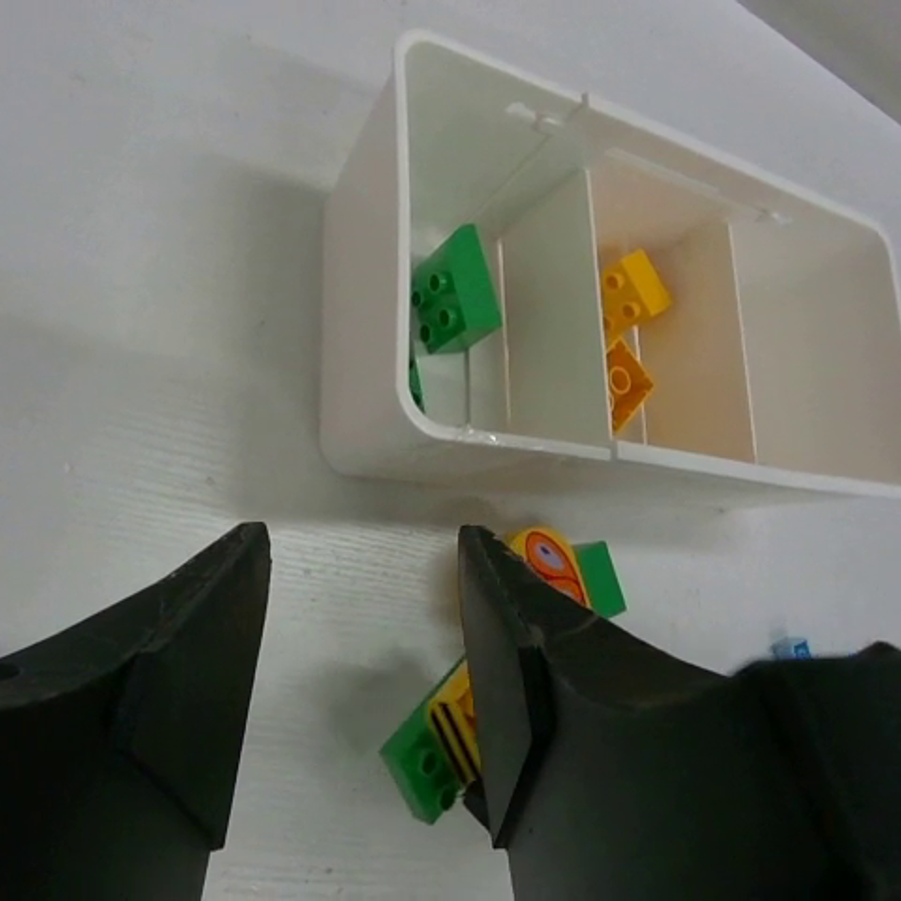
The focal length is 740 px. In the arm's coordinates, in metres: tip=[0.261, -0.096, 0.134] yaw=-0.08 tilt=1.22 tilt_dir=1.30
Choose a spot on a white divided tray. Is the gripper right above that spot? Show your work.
White divided tray: pixel (776, 357)
Where the gripper would land: (214, 598)
Gap right in the picture ~ 0.291 m
Gap up in the picture ~ 0.139 m
Picture right, in the arm's axes = (cos(yaw), sin(yaw)) = (cos(-0.08), sin(-0.08)) = (0.997, -0.080)
Picture up, in the arm's axes = (-sin(yaw), cos(yaw)) = (0.080, 0.997)
Move = gap right * picture right + gap up * picture up = 0.291 * (0.997, -0.080) + 0.139 * (0.080, 0.997) = (0.301, 0.115) m
New position = tip + move = (0.261, -0.096) + (0.301, 0.115) = (0.562, 0.019) m
Length of the move = sqrt(0.301**2 + 0.115**2) = 0.322 m
Lined up (within 0.02 m)? 0.322 >= 0.02, so no
